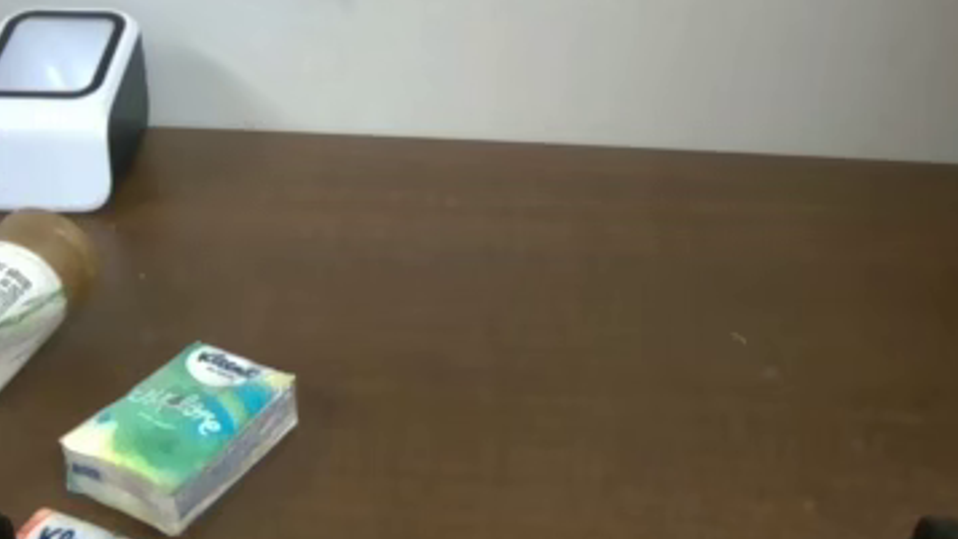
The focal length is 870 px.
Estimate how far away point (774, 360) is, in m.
0.412
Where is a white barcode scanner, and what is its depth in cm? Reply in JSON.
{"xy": [49, 116], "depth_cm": 48.9}
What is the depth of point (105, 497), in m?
0.310
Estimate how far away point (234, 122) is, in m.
0.633
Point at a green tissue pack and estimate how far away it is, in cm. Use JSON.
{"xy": [156, 457], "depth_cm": 30.4}
